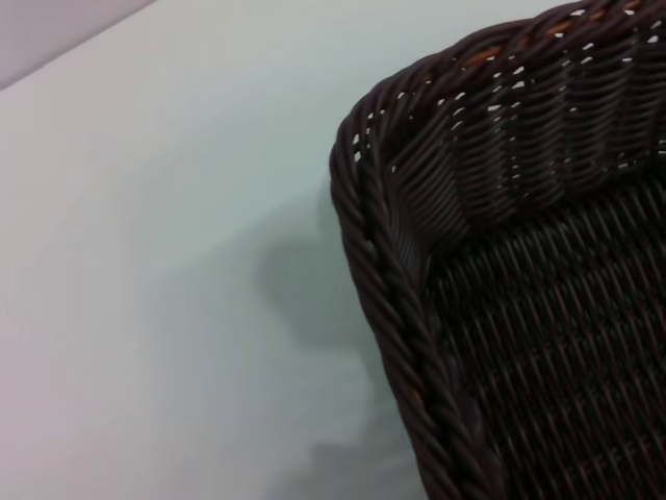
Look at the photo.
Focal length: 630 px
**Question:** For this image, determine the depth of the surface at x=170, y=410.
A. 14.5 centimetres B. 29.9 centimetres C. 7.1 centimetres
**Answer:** B.

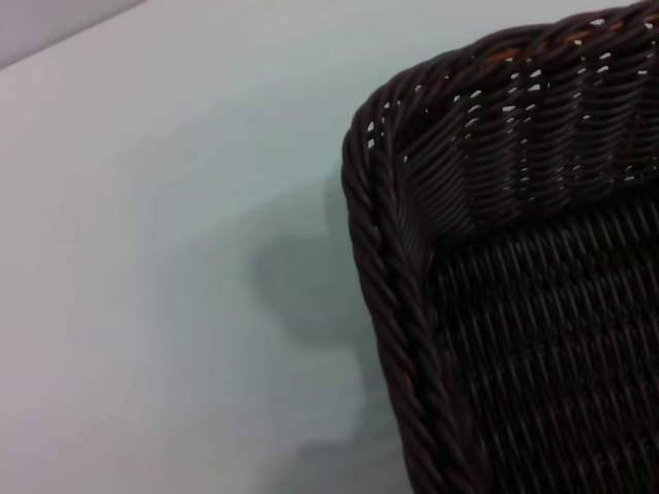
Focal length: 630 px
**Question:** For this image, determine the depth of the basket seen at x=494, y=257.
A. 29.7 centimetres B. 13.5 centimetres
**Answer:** A.

